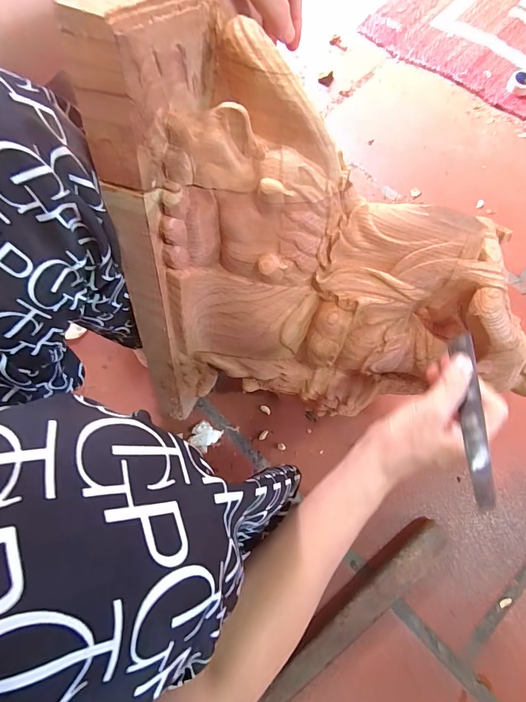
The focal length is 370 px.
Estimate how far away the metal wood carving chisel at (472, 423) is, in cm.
28.6
